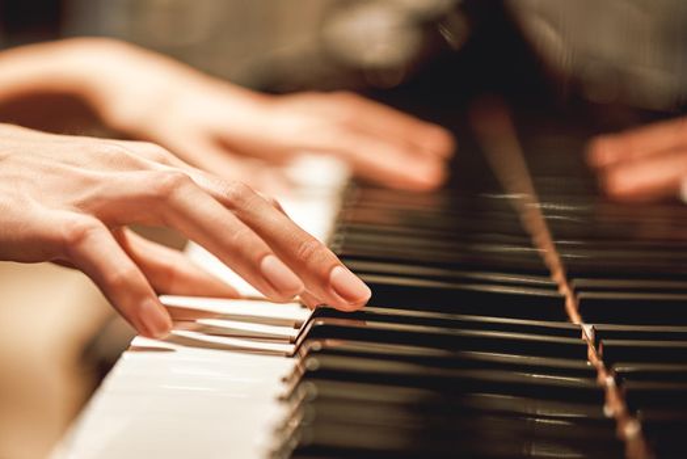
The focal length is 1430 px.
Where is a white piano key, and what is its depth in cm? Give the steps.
Location: (236, 310)
Opposite edges: (160, 300), (308, 316)
Apparent size = √((308 - 160)² + (316 - 300)²) = 149 px
Actual size ≈ 4.9 cm
Distance = focal length · actual size / apparent size = 1430 · 4.9 / 149 = 47.0 cm
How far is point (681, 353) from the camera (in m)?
0.430
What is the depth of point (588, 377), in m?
0.406
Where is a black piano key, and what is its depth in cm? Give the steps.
Location: (447, 400)
Opposite edges: (293, 390), (612, 421)
Apparent size = √((612 - 293)² + (421 - 390)²) = 321 px
Actual size ≈ 8.7 cm
Distance = focal length · actual size / apparent size = 1430 · 8.7 / 321 = 38.8 cm
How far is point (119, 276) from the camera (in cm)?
41.5
